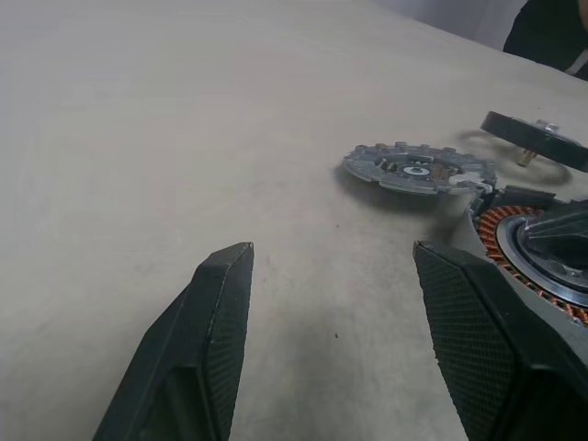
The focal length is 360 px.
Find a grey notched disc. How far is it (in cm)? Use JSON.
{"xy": [402, 167], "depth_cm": 22.8}
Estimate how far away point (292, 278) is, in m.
0.16
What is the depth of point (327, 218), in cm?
19.8
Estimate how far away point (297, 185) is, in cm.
21.8
